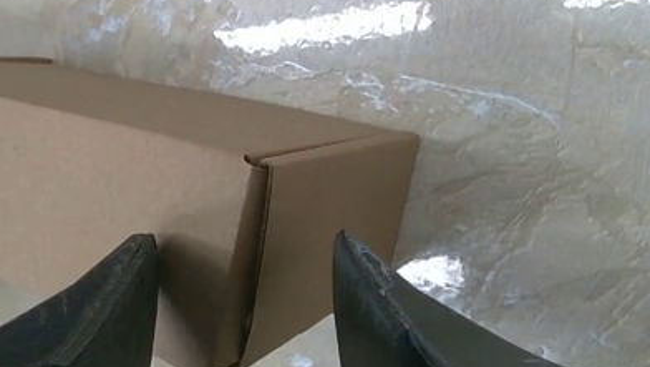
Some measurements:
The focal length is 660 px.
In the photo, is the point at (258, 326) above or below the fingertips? below
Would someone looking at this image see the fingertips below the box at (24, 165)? yes
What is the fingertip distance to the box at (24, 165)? 69 millimetres
